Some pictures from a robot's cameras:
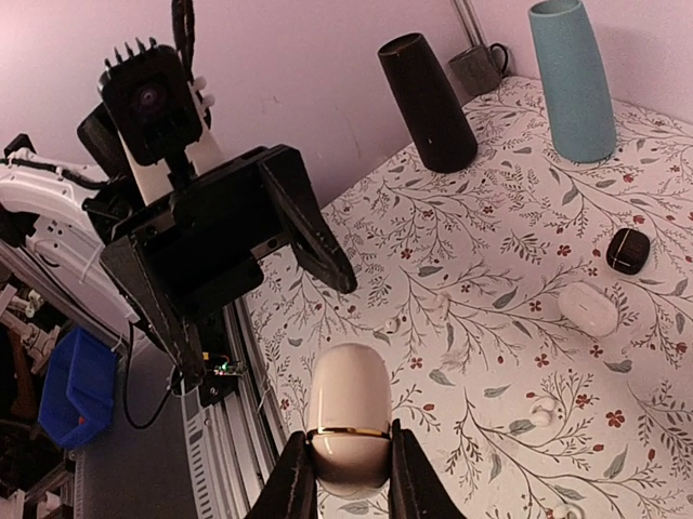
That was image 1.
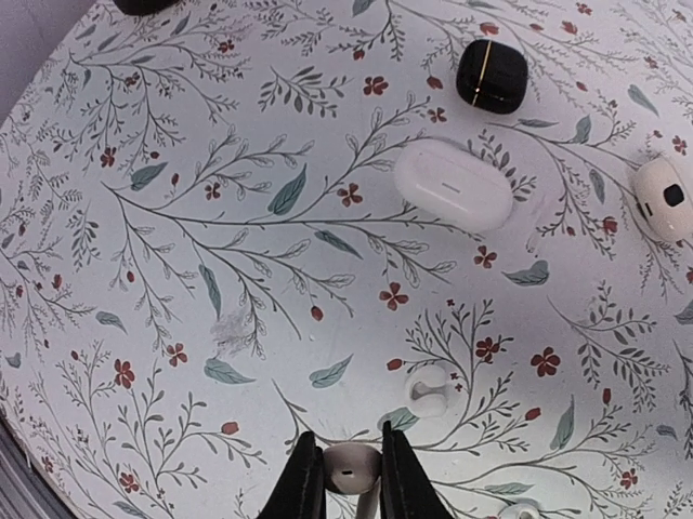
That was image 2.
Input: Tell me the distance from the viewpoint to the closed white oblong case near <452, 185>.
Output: 179 mm.
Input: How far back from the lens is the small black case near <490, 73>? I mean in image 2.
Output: 191 mm.
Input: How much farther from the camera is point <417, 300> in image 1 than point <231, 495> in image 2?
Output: 256 mm.
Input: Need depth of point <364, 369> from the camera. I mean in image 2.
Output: 188 mm.
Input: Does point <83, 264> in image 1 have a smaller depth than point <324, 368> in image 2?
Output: No.
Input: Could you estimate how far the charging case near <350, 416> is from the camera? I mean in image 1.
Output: 83 mm.
